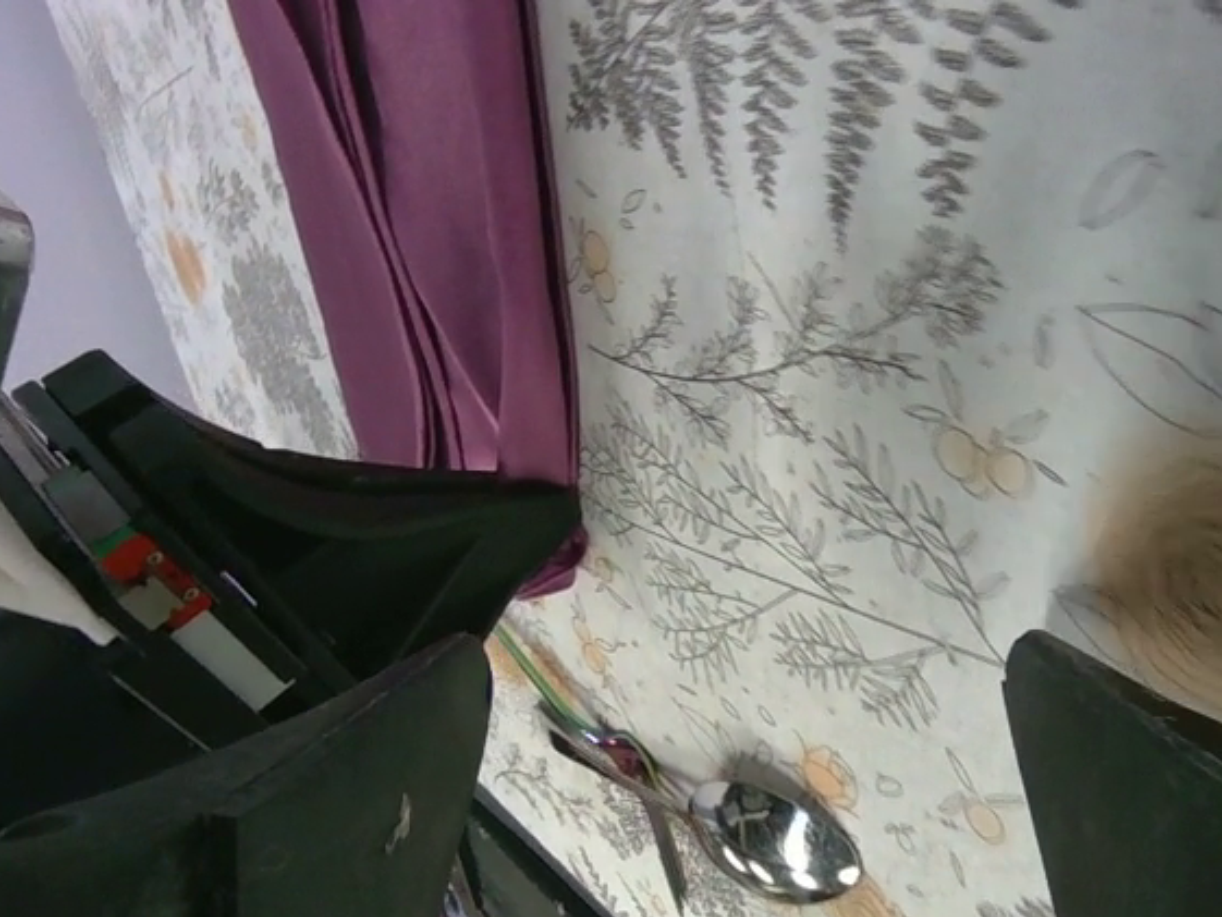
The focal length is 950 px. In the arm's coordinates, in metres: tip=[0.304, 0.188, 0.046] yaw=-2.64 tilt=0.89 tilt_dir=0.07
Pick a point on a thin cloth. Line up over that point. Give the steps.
Thin cloth: at (399, 92)
Where the gripper would land: (920, 553)
Gap right in the image ≈ -0.179 m
Gap up in the image ≈ 0.065 m
Image right, in the arm's axes = (cos(yaw), sin(yaw)) = (cos(-2.64), sin(-2.64)) = (-0.877, -0.481)
Image up, in the arm's axes = (-sin(yaw), cos(yaw)) = (0.481, -0.877)
Move = gap right × image right + gap up × image up = -0.179 × (-0.877, -0.481) + 0.065 × (0.481, -0.877) = (0.188, 0.029) m
Goal = tip + move = (0.304, 0.188) + (0.188, 0.029) = (0.492, 0.217) m
Length of the move = √(0.188² + 0.029²) = 0.190 m
Lined up before the move (within 0.02 m)? 0.190 ≥ 0.02, so no
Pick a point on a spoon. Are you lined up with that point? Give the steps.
Spoon: at (772, 837)
Where the gripper would land: (920, 553)
Gap right in the image ≈ -0.030 m
Gap up in the image ≈ -0.095 m
Image right, in the arm's axes = (cos(yaw), sin(yaw)) = (cos(-2.64), sin(-2.64)) = (-0.877, -0.481)
Image up, in the arm's axes = (-sin(yaw), cos(yaw)) = (0.481, -0.877)
Move = gap right × image right + gap up × image up = -0.030 × (-0.877, -0.481) + (-0.095) × (0.481, -0.877) = (-0.019, 0.098) m
Goal = tip + move = (0.304, 0.188) + (-0.019, 0.098) = (0.285, 0.286) m
Length of the move = √((-0.019)² + 0.098²) = 0.100 m
Lined up (within 0.02 m)? 0.100 ≥ 0.02, so no
